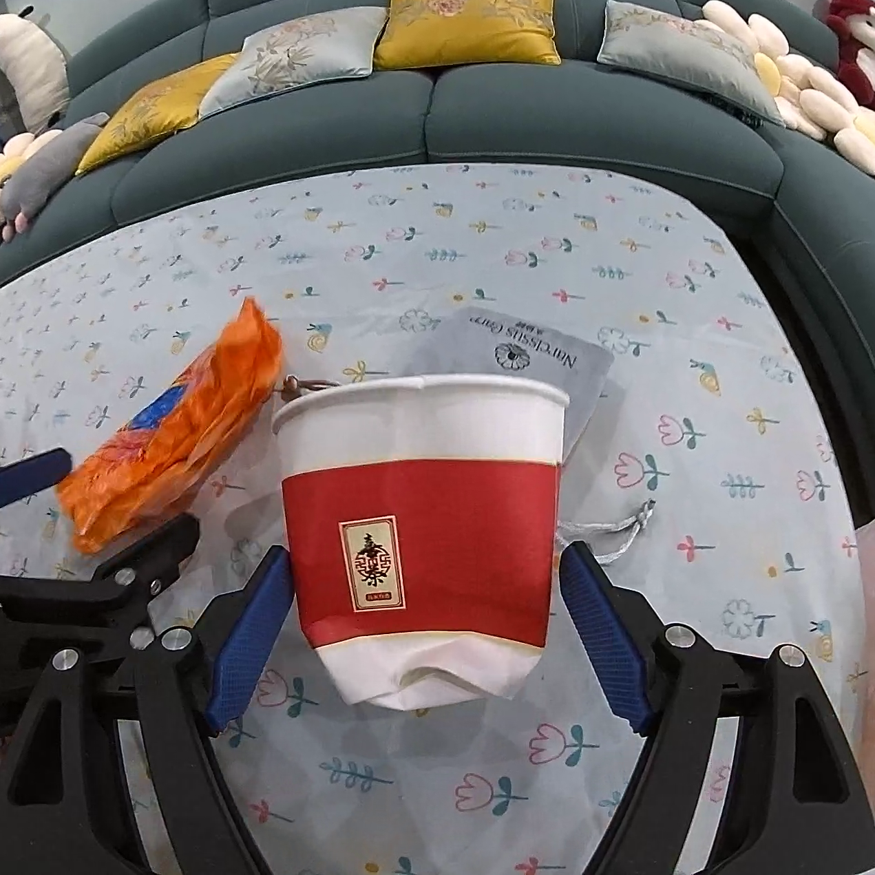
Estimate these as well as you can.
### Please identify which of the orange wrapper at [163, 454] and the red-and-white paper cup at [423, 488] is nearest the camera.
Of the orange wrapper at [163, 454] and the red-and-white paper cup at [423, 488], the one in front from the camera's view is the red-and-white paper cup.

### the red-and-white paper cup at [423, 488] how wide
A grasp on the red-and-white paper cup at [423, 488] requires a jaw opening of about 2.8 inches.

